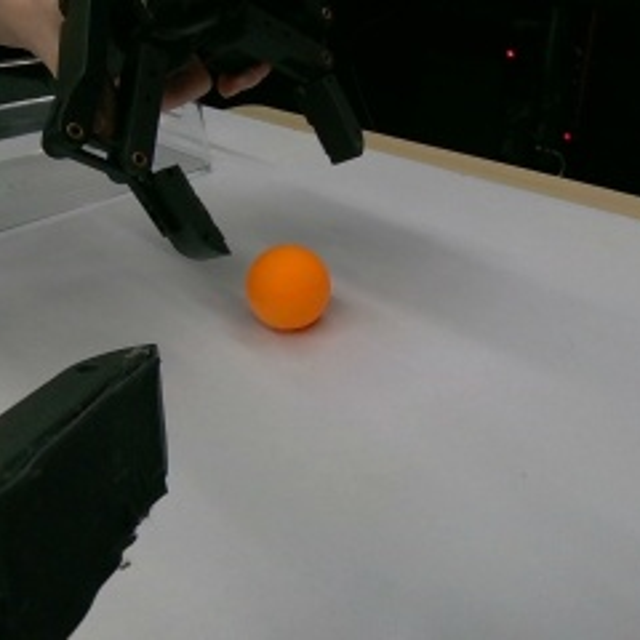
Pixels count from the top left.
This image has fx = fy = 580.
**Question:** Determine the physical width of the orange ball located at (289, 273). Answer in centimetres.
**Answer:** It's about 4 centimetres across.

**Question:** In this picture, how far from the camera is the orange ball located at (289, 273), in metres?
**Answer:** Looks like 0.26 metres.

